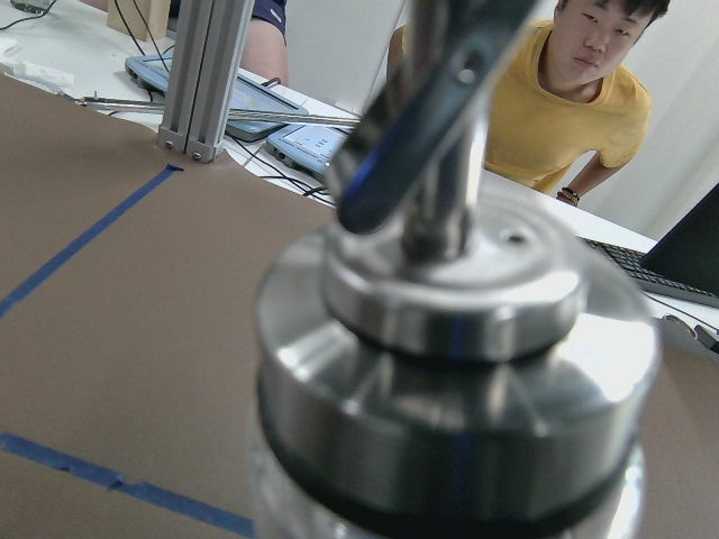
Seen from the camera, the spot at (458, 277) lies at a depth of 5.3 inches.
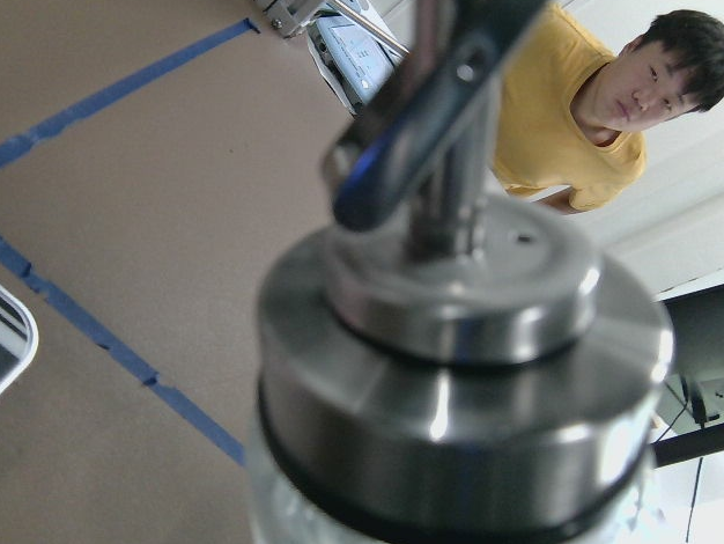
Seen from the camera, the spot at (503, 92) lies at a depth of 51.2 inches.
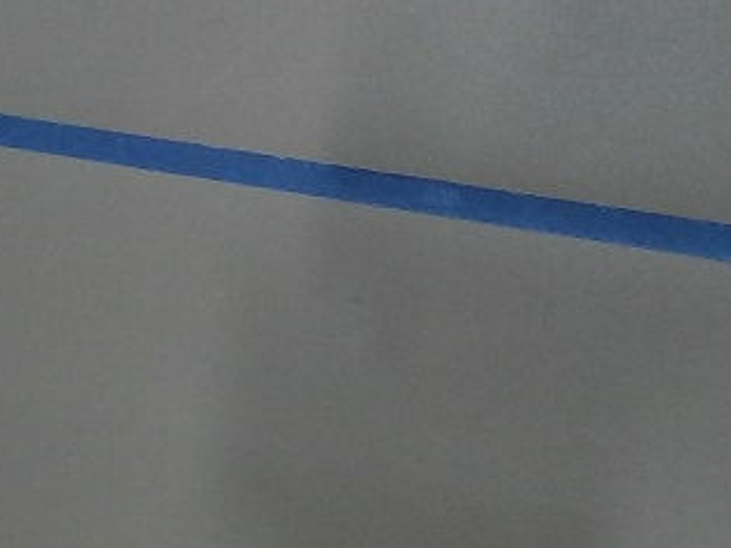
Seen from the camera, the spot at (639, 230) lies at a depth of 11.6 inches.
